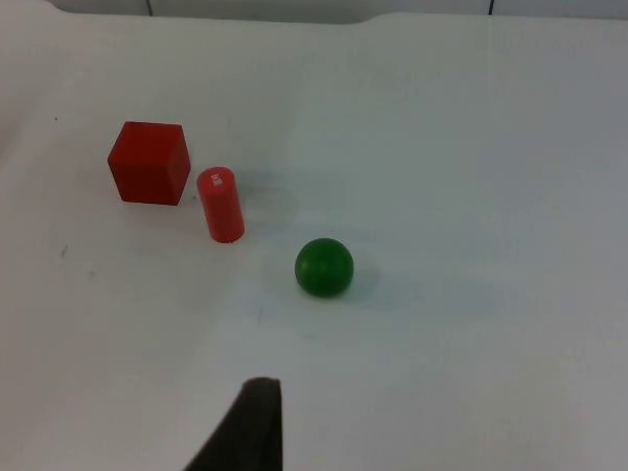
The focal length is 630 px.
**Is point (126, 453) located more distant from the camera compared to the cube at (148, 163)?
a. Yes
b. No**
b. No

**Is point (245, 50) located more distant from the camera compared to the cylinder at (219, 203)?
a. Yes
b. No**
a. Yes

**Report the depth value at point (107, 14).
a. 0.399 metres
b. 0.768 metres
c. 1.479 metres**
b. 0.768 metres

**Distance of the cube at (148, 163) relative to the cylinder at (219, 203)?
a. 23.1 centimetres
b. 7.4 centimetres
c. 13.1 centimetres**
b. 7.4 centimetres

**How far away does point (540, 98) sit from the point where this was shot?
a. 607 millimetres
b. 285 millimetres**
a. 607 millimetres

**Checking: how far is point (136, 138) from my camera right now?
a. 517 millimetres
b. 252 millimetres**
a. 517 millimetres

